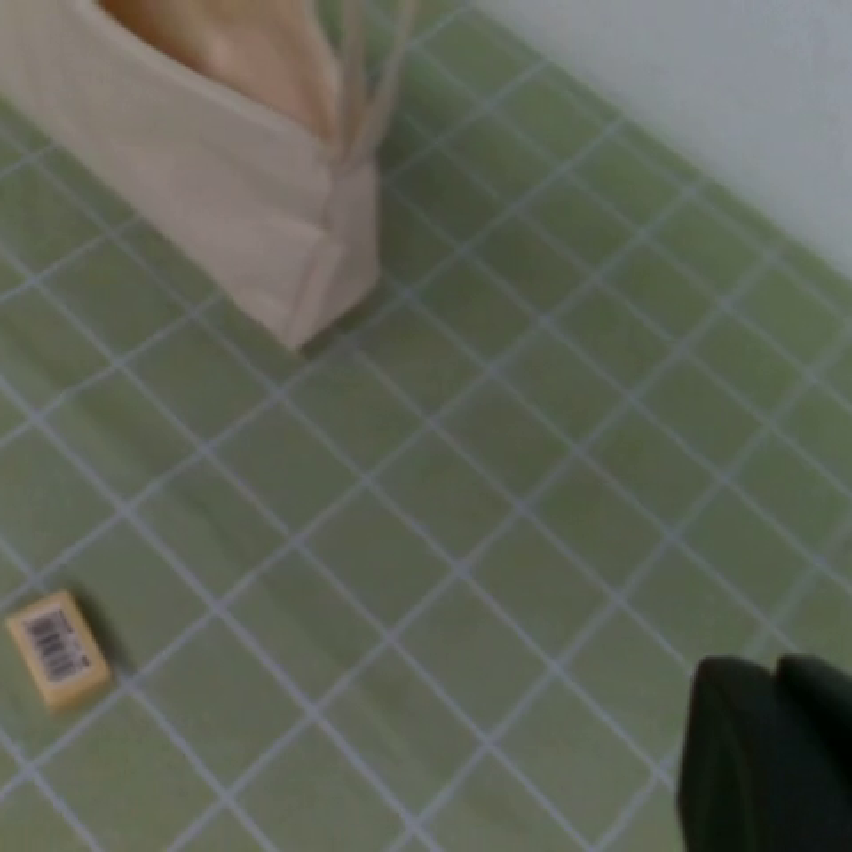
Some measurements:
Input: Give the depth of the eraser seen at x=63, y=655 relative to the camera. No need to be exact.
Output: Approximately 34cm
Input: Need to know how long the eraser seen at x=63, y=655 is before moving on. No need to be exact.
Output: Approximately 4cm
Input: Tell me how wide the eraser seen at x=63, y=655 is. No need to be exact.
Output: Approximately 2cm
